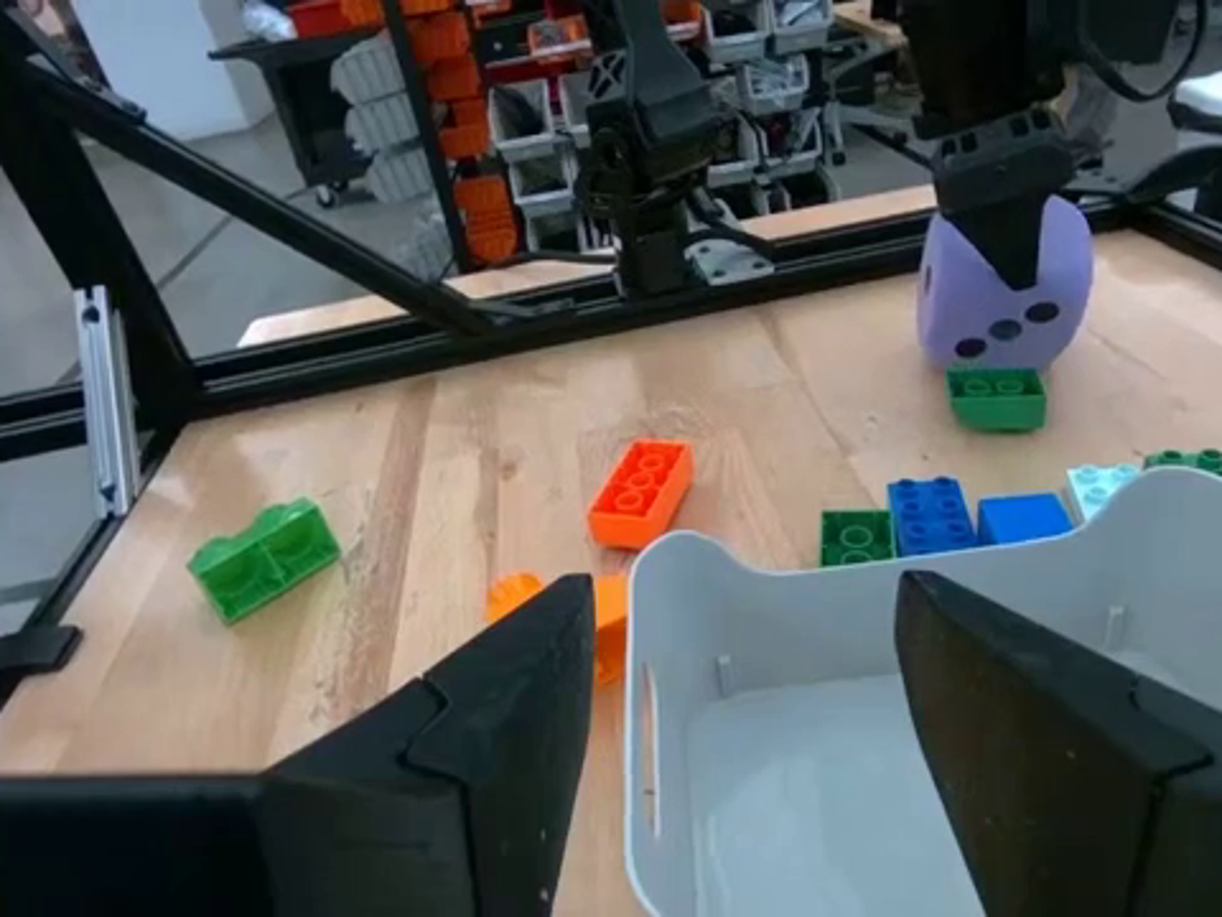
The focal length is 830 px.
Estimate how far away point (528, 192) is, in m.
2.26
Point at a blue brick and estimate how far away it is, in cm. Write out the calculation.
Pixel: (927, 500)
Edge pixels: (894, 521), (967, 507)
Apparent size = √((967 - 894)² + (521 - 507)²) = 74 px
Physical size ≈ 3.1 cm
Distance = focal length × physical size / apparent size = 830 × 3.1 / 74 = 34.8 cm
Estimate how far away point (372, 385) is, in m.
0.60
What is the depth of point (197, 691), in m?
0.36
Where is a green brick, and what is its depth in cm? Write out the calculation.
Pixel: (248, 564)
Edge pixels: (247, 527), (283, 588)
Apparent size = √((283 - 247)² + (588 - 527)²) = 71 px
Physical size ≈ 3.5 cm
Distance = focal length × physical size / apparent size = 830 × 3.5 / 71 = 40.9 cm
